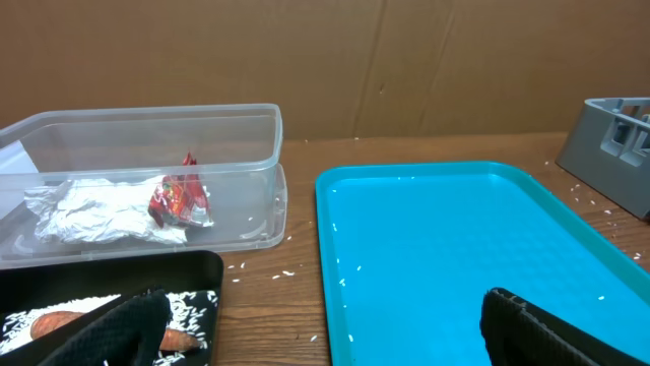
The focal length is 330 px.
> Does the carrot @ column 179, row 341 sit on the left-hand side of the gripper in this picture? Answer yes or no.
yes
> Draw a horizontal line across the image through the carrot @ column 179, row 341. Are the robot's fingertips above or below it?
above
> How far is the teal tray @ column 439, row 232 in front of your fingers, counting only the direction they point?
approx. 24.6 centimetres
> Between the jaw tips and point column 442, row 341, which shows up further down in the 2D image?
point column 442, row 341
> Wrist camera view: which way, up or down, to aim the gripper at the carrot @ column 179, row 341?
down
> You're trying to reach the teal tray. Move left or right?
right
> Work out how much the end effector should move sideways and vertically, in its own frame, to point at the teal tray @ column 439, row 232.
right: 13.0 centimetres, down: 14.5 centimetres
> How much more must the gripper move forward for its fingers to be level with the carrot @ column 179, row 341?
approx. 10.0 centimetres
